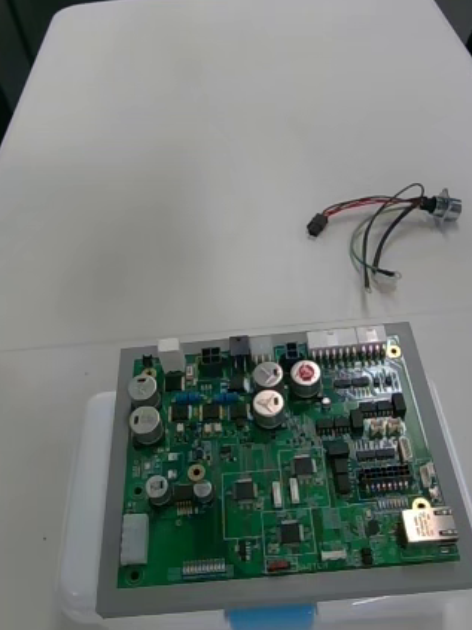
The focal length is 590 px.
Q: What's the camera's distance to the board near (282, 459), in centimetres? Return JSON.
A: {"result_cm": 33.4}
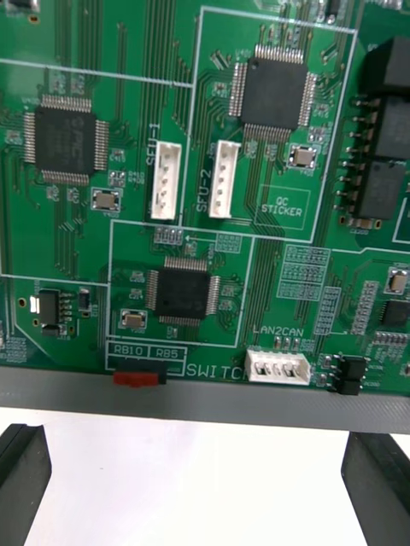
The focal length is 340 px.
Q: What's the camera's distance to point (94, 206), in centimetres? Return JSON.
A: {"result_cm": 5.9}
